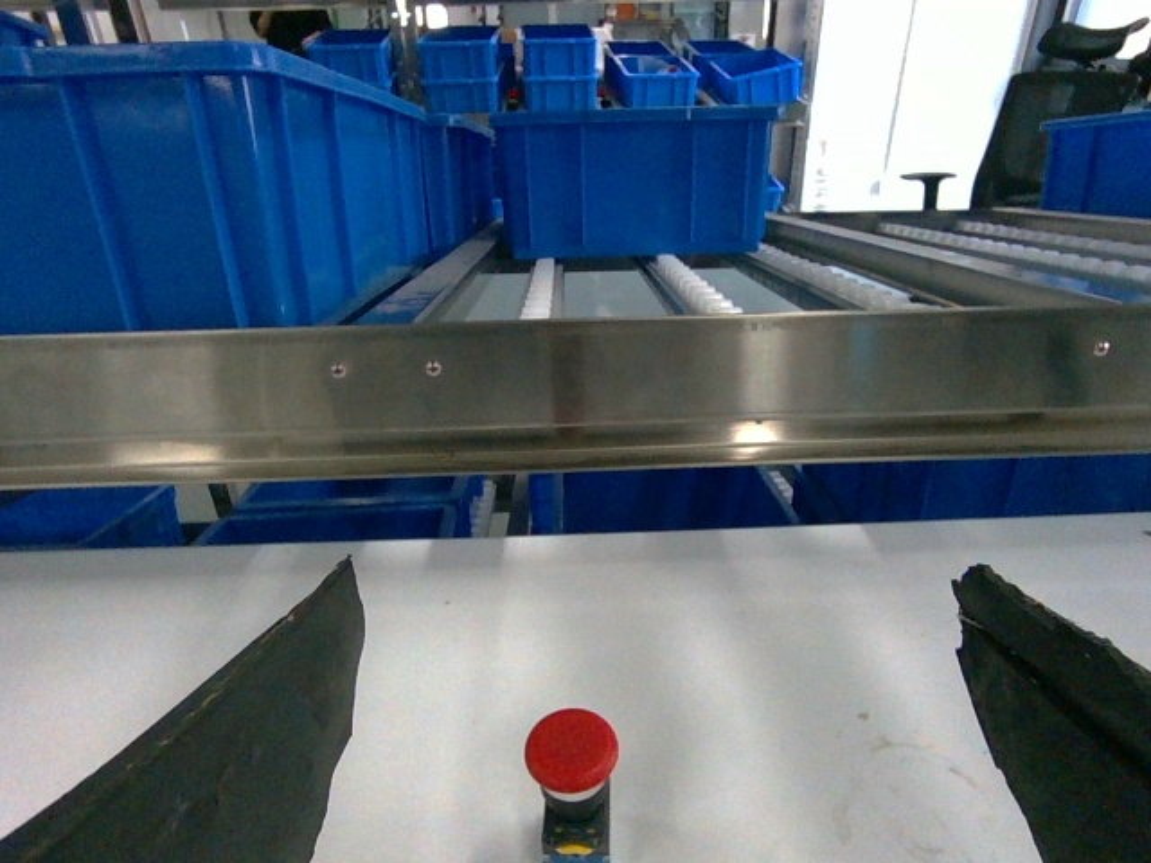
width (the red cap located at <572, 747>) - 37 mm
which farther the deep blue bin located at <193, 184> or the red cap located at <572, 747> - the deep blue bin
